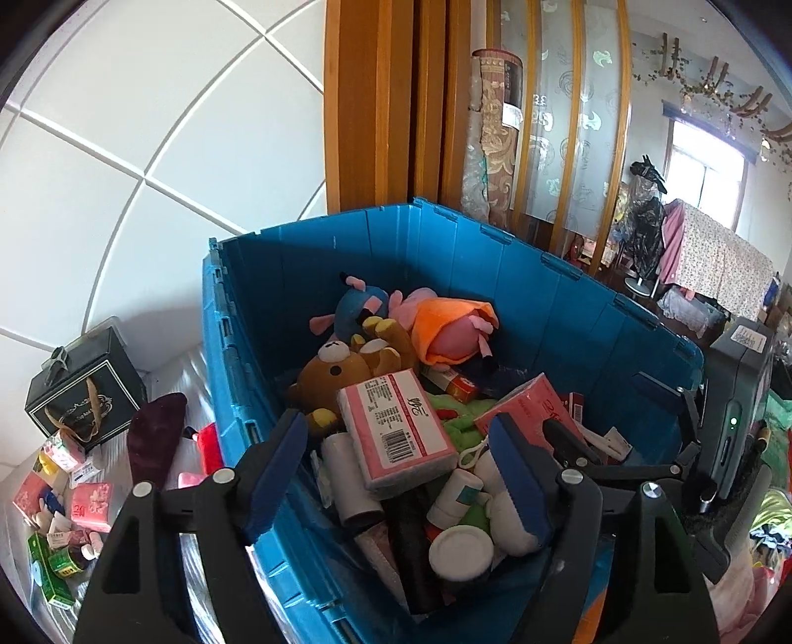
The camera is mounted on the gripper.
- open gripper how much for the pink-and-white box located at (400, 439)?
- 82 mm.
